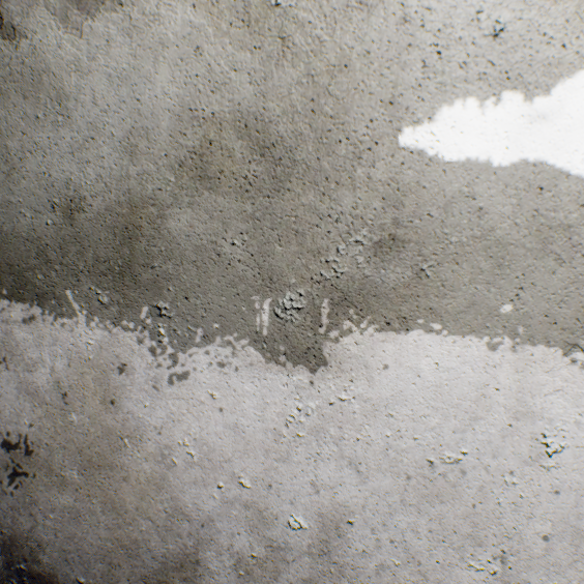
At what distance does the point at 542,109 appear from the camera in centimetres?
73

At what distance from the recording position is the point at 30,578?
4.26ft

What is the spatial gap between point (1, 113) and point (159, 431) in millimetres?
1064

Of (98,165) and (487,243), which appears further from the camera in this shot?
(98,165)

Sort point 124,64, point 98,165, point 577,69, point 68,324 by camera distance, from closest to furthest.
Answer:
point 577,69, point 124,64, point 98,165, point 68,324

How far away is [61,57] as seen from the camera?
89cm

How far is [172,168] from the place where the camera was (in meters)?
0.91

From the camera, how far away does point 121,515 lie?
1167 mm

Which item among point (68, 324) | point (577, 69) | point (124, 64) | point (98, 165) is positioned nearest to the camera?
point (577, 69)

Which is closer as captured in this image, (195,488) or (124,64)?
(124,64)

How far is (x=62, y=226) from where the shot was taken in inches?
39.9

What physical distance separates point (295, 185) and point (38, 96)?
772 mm

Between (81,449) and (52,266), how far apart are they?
2.10 feet

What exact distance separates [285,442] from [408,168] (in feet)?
2.76

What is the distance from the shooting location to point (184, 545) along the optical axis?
44.7 inches

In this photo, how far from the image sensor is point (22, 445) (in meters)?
1.20

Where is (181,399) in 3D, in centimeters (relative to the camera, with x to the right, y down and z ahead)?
(-35, 34, 105)

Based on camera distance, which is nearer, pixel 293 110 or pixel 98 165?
pixel 293 110

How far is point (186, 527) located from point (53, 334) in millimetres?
788

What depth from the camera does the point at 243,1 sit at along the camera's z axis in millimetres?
779

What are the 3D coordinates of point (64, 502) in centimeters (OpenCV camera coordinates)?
(-83, 77, 121)

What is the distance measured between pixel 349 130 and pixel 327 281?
376 millimetres

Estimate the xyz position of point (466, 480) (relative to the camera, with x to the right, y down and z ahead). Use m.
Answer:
(0.49, 0.53, 0.92)
